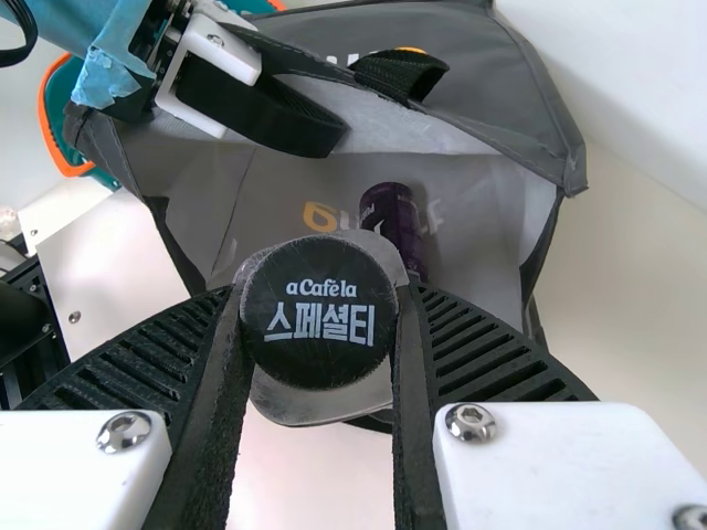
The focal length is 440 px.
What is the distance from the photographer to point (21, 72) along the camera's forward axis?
641 mm

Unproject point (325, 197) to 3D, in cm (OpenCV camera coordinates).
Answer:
(-3.1, -7.1, 46.3)

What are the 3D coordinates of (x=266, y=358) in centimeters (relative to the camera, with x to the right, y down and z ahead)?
(-2.1, 2.2, 10.3)

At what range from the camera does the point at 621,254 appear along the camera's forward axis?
402mm

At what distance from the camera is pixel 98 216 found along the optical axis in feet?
1.865

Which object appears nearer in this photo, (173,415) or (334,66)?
(173,415)

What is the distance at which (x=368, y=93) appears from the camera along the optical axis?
22.9cm

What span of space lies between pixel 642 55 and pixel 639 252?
170 mm

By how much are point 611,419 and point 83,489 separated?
0.236ft

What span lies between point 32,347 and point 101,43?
1.634ft

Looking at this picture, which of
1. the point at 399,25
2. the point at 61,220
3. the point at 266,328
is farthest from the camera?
the point at 61,220

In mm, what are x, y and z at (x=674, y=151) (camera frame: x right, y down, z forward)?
(290, -102, 389)

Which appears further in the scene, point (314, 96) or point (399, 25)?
point (399, 25)

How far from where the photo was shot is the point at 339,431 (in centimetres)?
38.2

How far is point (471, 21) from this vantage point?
1.170ft

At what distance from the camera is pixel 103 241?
54.7 cm

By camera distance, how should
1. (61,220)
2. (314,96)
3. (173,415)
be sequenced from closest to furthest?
(173,415), (314,96), (61,220)

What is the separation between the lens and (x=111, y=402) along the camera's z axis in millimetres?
75

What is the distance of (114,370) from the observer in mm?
81

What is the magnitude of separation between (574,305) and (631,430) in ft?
1.199

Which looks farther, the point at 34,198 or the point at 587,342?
the point at 34,198

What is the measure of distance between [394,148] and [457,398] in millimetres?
201

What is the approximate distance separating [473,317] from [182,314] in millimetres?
68
